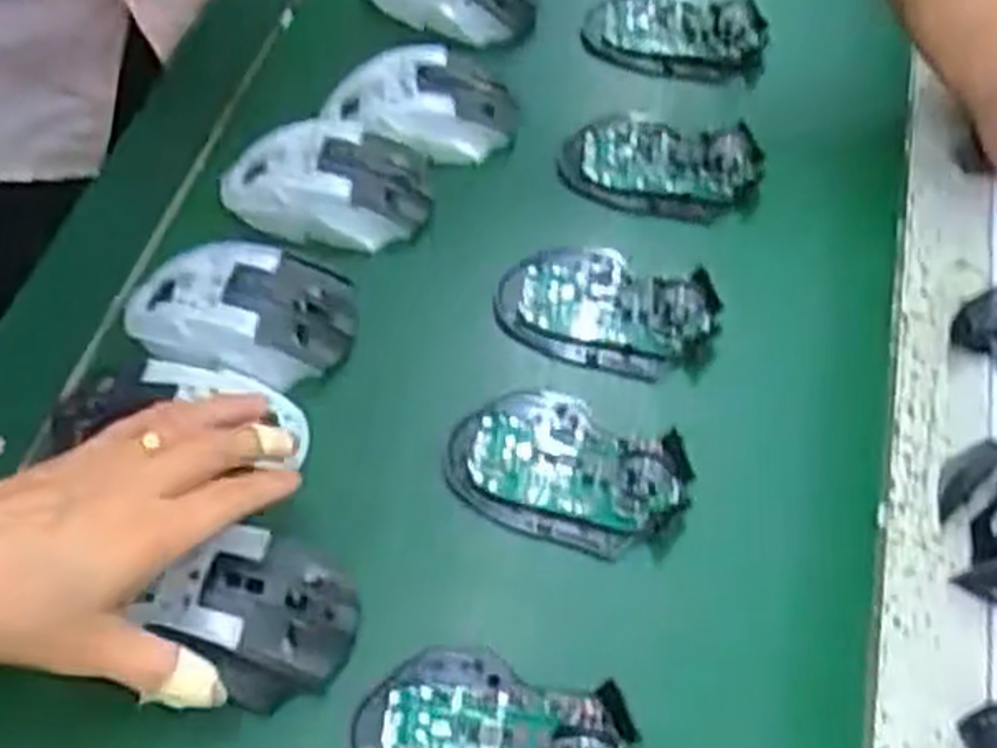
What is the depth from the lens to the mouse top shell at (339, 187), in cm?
62.7
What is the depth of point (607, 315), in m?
0.580
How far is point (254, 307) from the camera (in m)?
0.551
